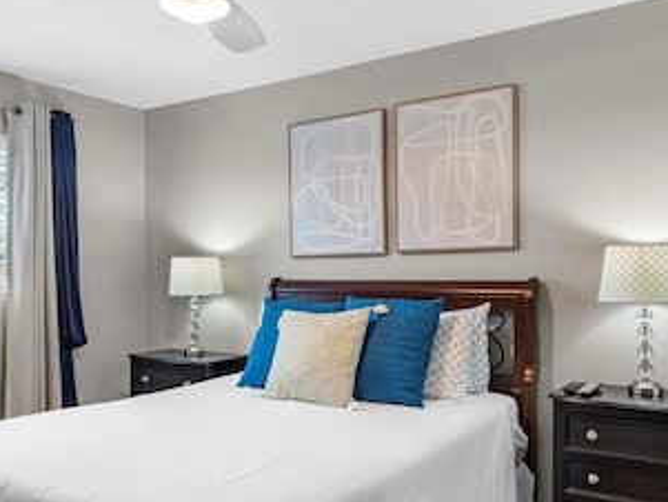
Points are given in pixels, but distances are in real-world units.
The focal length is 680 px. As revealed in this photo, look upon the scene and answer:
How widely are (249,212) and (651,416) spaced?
270cm

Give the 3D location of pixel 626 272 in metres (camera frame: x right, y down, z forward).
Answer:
(1.18, 0.09, 2.84)

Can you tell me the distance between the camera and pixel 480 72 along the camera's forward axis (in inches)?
144

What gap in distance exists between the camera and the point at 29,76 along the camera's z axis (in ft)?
13.8

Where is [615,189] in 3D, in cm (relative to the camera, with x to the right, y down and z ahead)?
(130, -28, 328)

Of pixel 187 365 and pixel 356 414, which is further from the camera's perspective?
pixel 187 365

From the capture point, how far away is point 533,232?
3.47 m

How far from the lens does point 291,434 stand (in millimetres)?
2455

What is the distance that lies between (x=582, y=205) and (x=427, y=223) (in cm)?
81

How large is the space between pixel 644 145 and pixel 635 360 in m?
0.98

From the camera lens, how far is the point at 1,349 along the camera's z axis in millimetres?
3990

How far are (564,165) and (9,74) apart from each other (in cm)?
325

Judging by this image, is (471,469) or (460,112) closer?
(471,469)

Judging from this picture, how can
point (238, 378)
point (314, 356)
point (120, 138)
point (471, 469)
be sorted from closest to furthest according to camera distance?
point (471, 469) < point (314, 356) < point (238, 378) < point (120, 138)

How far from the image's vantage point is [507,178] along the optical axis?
139 inches

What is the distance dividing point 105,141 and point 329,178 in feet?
5.67

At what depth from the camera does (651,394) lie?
9.33ft

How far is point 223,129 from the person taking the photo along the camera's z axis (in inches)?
183

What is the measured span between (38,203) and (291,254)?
158 cm

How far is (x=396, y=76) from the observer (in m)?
3.92

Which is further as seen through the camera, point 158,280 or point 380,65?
point 158,280

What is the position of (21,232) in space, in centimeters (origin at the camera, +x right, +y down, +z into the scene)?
(-188, -11, 401)

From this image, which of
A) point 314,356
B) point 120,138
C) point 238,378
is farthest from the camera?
point 120,138
